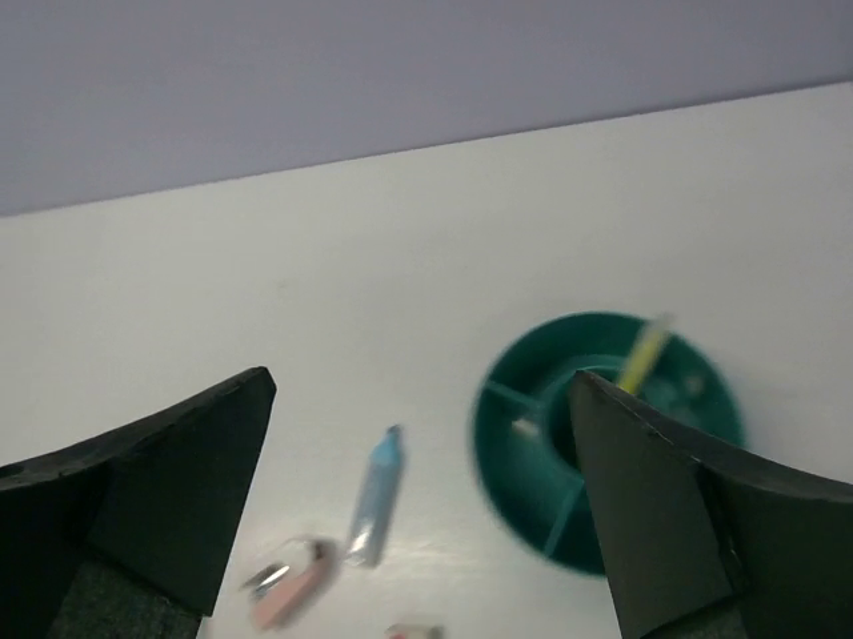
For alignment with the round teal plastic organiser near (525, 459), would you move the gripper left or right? right
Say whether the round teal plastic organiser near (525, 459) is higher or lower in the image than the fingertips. lower
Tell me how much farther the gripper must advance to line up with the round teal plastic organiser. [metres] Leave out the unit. 0.057
